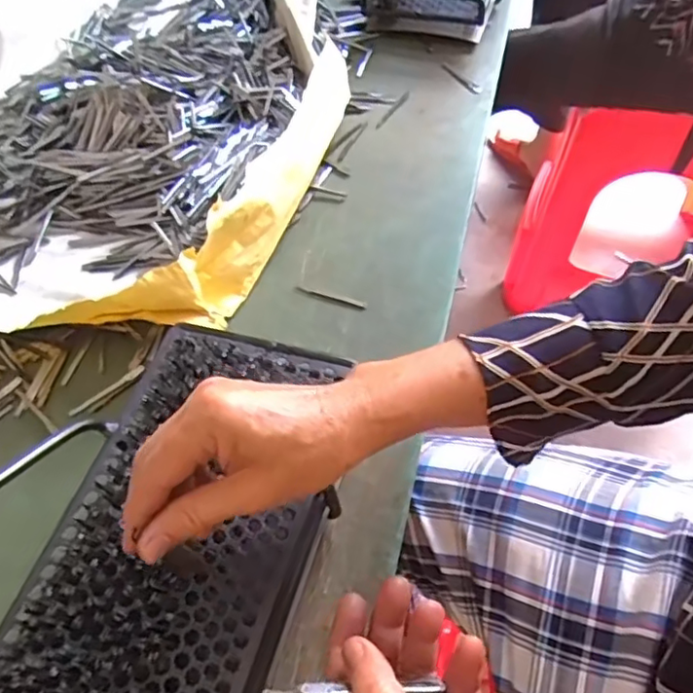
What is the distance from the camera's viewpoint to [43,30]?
2.617ft

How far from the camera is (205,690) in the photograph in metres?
0.311

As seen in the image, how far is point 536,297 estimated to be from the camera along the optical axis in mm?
1212

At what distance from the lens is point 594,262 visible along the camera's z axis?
1.350 m

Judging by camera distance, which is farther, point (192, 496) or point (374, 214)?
point (374, 214)

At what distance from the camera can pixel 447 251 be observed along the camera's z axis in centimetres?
55.3

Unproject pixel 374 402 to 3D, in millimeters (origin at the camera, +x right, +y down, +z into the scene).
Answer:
(13, 27, 293)

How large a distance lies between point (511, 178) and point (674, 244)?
0.412m

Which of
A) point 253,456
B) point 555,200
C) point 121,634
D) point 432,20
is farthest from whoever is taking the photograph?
point 555,200

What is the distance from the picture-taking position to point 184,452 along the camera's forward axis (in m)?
0.273

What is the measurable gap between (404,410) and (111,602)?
193 mm

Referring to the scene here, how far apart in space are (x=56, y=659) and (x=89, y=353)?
265 millimetres

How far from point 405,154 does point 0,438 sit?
0.467 meters

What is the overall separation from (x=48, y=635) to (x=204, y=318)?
246 millimetres

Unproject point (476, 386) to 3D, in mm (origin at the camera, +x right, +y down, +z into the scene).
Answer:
(65, 20, 303)

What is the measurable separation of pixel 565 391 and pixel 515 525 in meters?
0.174

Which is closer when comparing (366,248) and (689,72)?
(366,248)

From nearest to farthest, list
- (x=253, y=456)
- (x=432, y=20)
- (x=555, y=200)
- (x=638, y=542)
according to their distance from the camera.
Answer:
(x=253, y=456) < (x=638, y=542) < (x=432, y=20) < (x=555, y=200)

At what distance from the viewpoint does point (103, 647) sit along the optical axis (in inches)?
12.51

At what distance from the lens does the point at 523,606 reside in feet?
1.388

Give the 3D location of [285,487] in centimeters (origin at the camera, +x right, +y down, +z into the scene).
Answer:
(-2.9, 6.7, 28.6)

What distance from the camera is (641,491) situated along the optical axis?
0.450m

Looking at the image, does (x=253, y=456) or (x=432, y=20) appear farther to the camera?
(x=432, y=20)
